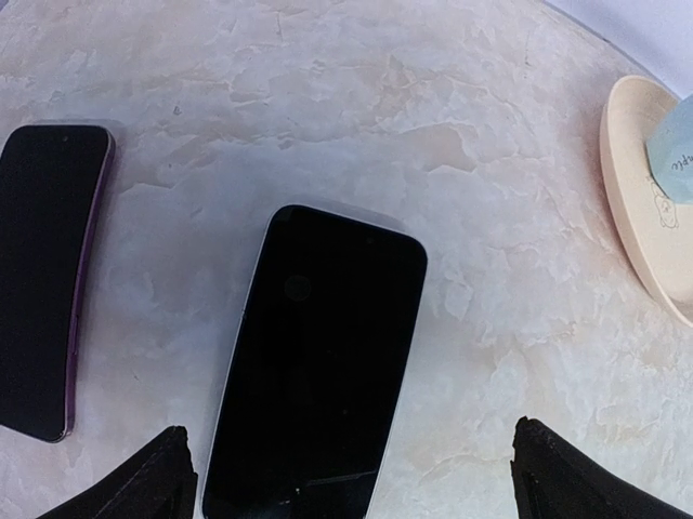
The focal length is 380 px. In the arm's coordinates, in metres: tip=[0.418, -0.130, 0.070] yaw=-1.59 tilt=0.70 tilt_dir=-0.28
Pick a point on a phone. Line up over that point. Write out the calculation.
Phone: at (316, 373)
Where the gripper would land: (324, 415)
Gap right in the image ≈ -0.002 m
Gap up in the image ≈ 0.017 m
Image right, in the arm's axes = (cos(yaw), sin(yaw)) = (cos(-1.59), sin(-1.59)) = (-0.019, -1.000)
Image up, in the arm's axes = (-sin(yaw), cos(yaw)) = (1.000, -0.019)
Move = gap right × image right + gap up × image up = -0.002 × (-0.019, -1.000) + 0.017 × (1.000, -0.019) = (0.017, 0.002) m
Goal = tip + move = (0.418, -0.130) + (0.017, 0.002) = (0.435, -0.128) m
Distance to move = √(0.017² + 0.002²) = 0.017 m
Lined up to begin with (within 0.02 m)? 0.017 < 0.02, so yes
